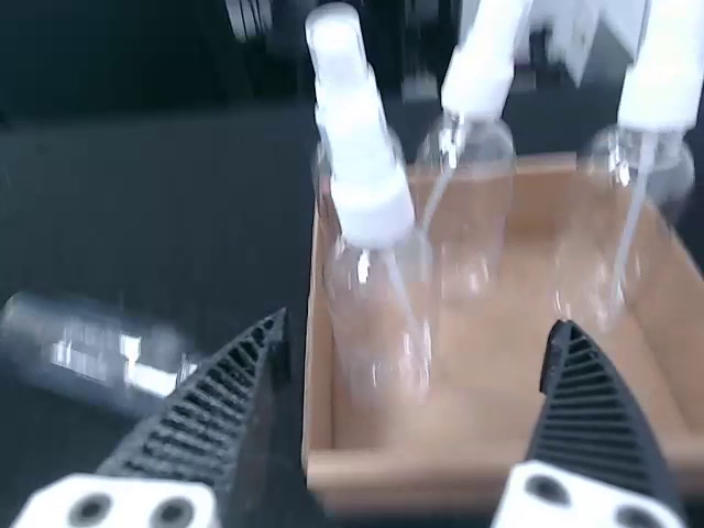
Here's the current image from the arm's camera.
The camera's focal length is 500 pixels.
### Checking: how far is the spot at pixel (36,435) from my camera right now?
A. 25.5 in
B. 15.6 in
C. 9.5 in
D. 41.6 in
C

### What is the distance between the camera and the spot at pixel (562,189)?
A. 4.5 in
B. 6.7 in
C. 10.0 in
C

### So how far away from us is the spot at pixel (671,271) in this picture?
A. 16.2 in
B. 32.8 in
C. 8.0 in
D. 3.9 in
C

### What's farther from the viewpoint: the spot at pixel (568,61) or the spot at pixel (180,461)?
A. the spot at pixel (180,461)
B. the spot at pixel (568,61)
B

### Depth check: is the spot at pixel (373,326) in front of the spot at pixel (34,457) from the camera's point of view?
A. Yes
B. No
A

